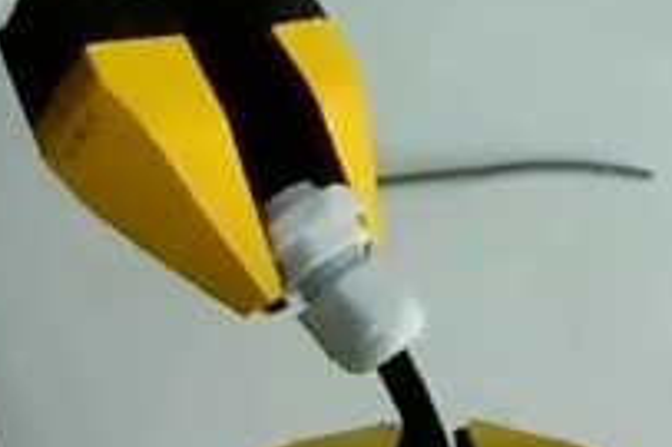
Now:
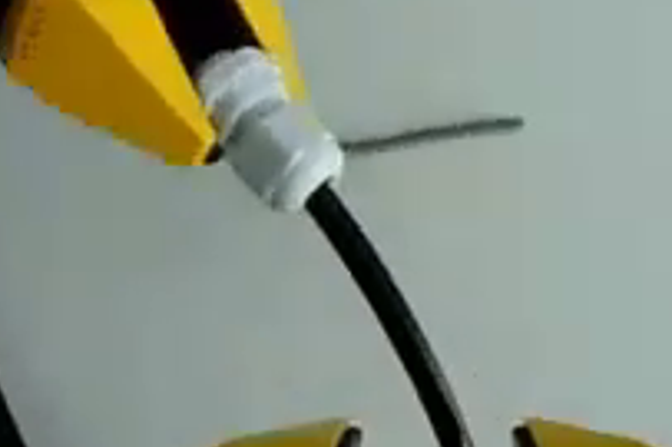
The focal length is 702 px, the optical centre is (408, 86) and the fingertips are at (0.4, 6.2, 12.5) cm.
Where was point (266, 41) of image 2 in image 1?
[351, 175]
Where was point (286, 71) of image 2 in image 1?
[365, 201]
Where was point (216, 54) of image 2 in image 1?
[294, 188]
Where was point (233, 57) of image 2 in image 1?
[313, 198]
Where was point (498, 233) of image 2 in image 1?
[506, 289]
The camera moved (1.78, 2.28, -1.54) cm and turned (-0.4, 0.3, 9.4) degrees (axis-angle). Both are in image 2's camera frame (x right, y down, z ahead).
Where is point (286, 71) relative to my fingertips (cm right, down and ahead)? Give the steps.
Match in image 1: (365, 201)
Lens distortion: small
Without the rotation = (365, 201) rotated by (0.4, -0.3, -9.4) degrees = (380, 202)
Shift in y = 202 − 71 = 131 px
Pixels from centre = 202 − 86 = 116 px
Depth = (focal length × move down − pixels from centre × move ahead) / shift = (702 × 2.28 − 116 × (-1.54)) / 131 = (1600.56 − (-178.64)) / 131 = 1779.2 / 131 = 13.6 cm
Right of the camera = (x − centre x) × depth / focal length = (286 − 408) × 13.6 / 702 = -2.4 cm
Down from the camera = (y − centre y) × depth / focal length = (71 − 86) × 13.6 / 702 = -0.3 cm
From the fingertips = (right, down, depth) − fingertips = (-2.4, -0.3, 13.6) − (0.4, 6.2, 12.5) = (-2.8, -6.5, 1.1) cm
Between the fingers? no
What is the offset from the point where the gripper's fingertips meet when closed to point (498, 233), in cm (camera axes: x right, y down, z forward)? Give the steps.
Match in image 1: (506, 289)
Lens distortion: too large to triangulate
Estimated depth ≈ 38.7 cm
Right of the camera ≈ 5.1 cm
Down from the camera ≈ 8.3 cm
From the fingertips = (right, down, depth) − fingertips = (5.1, 8.3, 38.7) − (0.4, 6.2, 12.5) = (4.7, 2.1, 26.2) cm
Between the fingers? no
